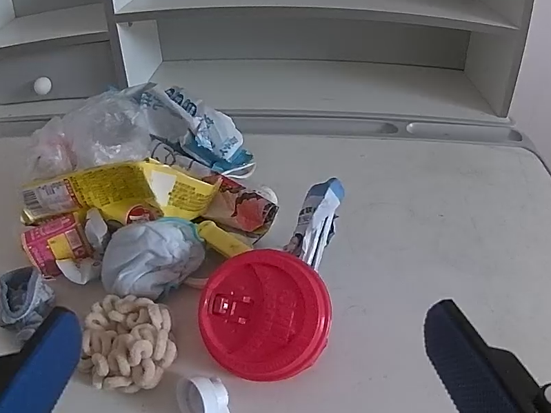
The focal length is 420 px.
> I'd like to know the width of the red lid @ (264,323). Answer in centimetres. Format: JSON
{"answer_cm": 8.0}
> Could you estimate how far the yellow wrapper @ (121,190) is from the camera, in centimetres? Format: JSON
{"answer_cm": 29.1}
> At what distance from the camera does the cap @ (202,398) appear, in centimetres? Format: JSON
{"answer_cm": 20.8}
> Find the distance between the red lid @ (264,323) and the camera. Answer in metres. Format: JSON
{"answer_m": 0.237}
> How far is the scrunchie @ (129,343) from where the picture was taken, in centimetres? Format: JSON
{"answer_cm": 22.7}
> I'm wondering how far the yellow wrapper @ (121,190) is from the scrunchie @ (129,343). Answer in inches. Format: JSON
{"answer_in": 4.4}
